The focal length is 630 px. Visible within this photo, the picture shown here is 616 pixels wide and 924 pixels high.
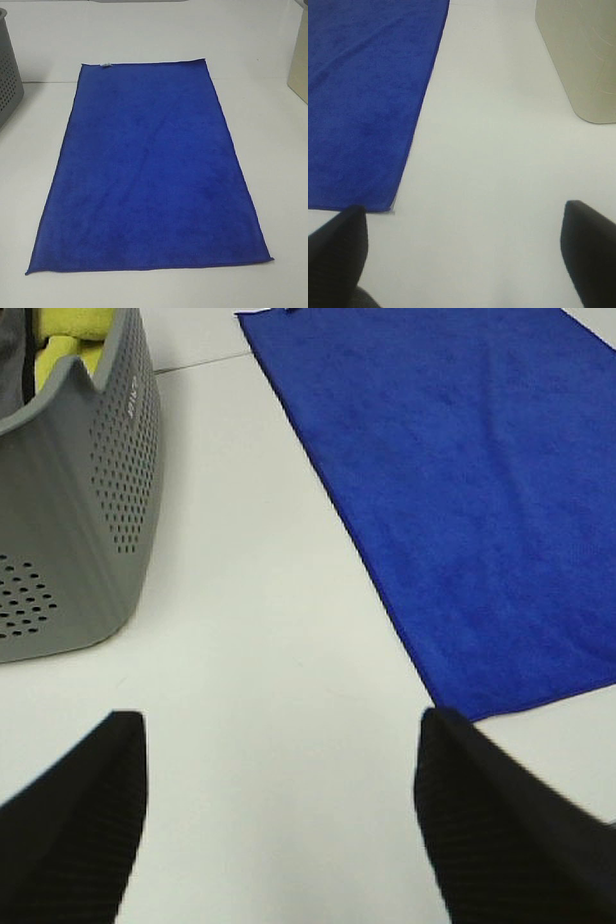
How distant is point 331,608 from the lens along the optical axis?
0.46 m

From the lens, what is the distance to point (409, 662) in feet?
1.41

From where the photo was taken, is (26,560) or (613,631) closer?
(26,560)

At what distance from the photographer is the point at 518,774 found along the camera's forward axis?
0.10 metres

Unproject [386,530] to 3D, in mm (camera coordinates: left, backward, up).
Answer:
(-63, -508, 69)

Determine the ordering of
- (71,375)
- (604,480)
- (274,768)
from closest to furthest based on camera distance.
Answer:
(71,375) → (274,768) → (604,480)

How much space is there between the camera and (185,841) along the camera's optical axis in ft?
1.20

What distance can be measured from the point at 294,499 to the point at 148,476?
0.12 metres

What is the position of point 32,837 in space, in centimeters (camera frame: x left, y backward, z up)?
(3.3, -7.5, -2.6)

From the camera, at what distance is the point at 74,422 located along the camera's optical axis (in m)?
0.34

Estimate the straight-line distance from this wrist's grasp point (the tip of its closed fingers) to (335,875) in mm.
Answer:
254

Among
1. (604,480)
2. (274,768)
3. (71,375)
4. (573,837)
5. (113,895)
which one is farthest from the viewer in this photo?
(604,480)

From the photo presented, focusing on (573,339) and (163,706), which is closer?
(163,706)

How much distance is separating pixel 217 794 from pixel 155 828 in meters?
0.04

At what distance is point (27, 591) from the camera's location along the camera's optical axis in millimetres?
383

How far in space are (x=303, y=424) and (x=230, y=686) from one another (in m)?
0.30

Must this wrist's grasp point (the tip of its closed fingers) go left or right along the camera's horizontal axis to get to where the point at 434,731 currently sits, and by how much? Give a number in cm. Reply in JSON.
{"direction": "right", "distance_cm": 2.7}

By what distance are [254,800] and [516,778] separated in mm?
302

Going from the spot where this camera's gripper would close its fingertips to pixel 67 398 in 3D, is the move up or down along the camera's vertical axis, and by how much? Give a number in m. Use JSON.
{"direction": "up", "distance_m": 0.143}

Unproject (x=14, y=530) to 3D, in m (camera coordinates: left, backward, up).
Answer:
(0.161, -0.342, 0.047)

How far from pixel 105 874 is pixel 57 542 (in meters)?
0.30

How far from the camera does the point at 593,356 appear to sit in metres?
0.64

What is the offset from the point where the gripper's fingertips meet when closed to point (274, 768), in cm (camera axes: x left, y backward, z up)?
(1.5, -26.6, -6.6)

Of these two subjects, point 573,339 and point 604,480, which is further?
point 573,339

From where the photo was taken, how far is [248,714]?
412mm

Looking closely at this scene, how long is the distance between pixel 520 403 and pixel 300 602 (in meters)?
0.31

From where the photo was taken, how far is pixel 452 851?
10.4 cm
